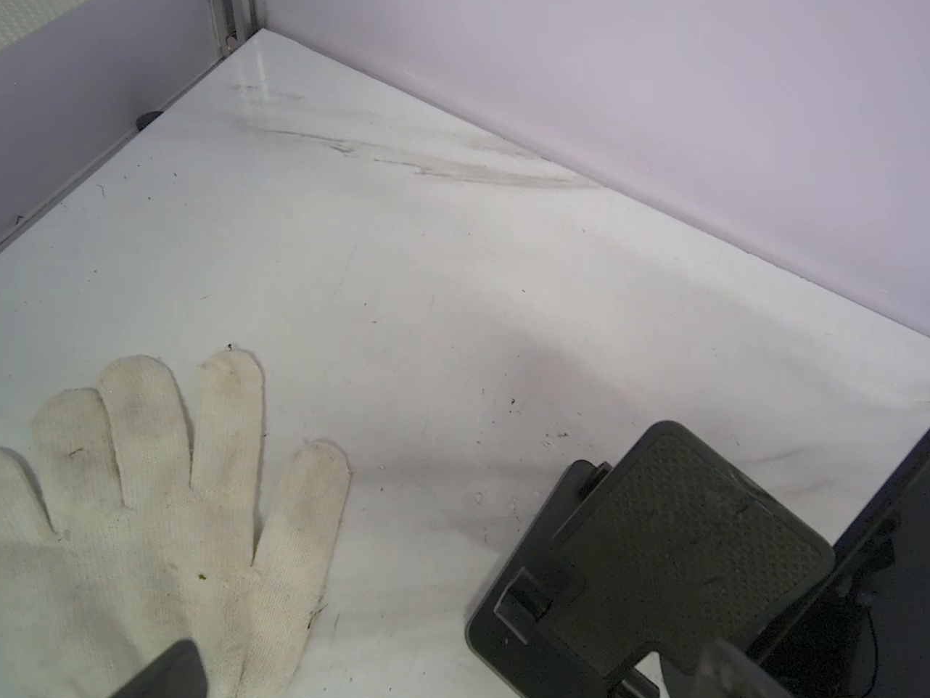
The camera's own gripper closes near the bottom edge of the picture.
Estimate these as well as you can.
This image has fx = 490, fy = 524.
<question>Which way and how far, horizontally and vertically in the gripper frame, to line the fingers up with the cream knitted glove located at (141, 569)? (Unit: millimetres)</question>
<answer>left 137 millimetres; down 71 millimetres</answer>
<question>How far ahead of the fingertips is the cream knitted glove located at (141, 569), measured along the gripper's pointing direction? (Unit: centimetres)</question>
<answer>9.4 centimetres</answer>
